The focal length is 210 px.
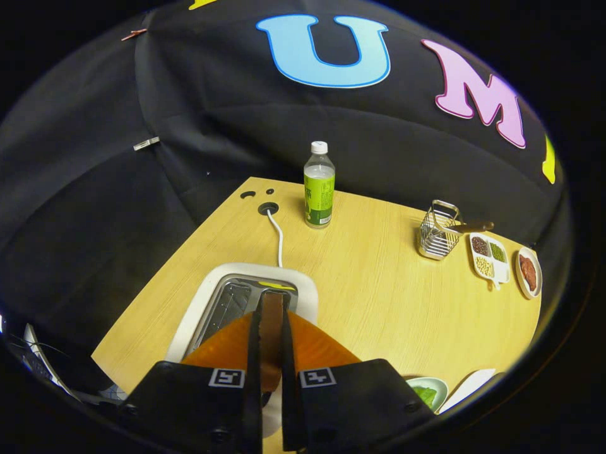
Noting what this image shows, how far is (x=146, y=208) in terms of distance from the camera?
584mm

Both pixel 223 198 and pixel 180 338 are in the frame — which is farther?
pixel 223 198

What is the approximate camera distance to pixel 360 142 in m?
0.49

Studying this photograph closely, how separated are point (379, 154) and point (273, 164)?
0.33 metres

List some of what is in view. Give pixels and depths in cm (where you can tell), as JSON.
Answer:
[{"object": "pale wooden worktop", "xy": [381, 296], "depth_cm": 33.9}, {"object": "white toaster", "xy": [242, 299], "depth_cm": 17.3}, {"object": "green label", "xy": [319, 186], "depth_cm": 39.4}, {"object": "wire basket", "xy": [437, 233]}]

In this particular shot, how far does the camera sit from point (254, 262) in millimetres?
402

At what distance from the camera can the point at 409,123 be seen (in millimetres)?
399

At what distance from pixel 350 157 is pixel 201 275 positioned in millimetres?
501

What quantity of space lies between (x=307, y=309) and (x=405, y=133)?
0.51 meters

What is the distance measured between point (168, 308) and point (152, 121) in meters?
0.70

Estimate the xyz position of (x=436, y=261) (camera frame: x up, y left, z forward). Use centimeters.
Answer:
(-8.3, -30.7, 39.3)

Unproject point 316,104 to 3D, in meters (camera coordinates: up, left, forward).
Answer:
(0.358, -0.048, 0.441)

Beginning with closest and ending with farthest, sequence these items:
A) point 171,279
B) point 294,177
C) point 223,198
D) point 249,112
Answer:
point 171,279 < point 249,112 < point 294,177 < point 223,198

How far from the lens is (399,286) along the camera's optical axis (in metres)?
0.35

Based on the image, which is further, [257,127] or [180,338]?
[257,127]

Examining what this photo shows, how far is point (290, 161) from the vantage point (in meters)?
0.60

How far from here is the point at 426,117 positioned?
36.7 cm

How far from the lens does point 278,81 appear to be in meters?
0.41
